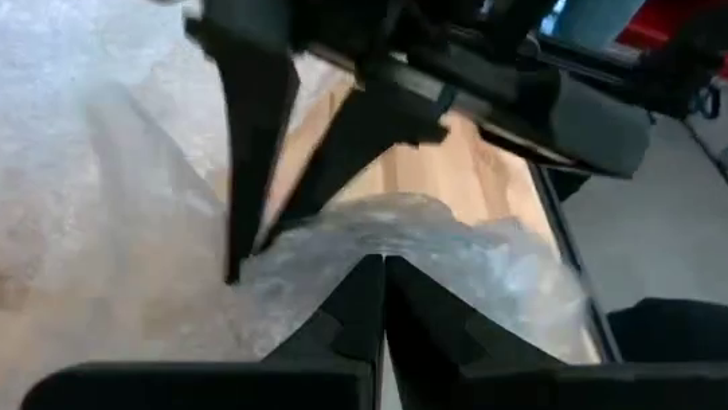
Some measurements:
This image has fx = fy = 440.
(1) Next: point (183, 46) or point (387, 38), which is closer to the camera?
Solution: Looking at point (183, 46) and point (387, 38), the camera sits closer to point (387, 38).
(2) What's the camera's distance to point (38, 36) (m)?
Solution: The distance between the lens and point (38, 36) is 0.274 meters.
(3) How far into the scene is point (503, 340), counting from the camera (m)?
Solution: The camera is separated from point (503, 340) by 0.065 meters.
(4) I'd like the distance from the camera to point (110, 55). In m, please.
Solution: From the viewpoint of this photo, point (110, 55) is 0.282 meters away.
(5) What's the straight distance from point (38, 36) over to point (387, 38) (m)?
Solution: The distance from point (38, 36) to point (387, 38) is 0.275 meters.
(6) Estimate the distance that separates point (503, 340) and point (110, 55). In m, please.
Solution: As the crow flies, point (503, 340) to point (110, 55) is 0.313 meters.
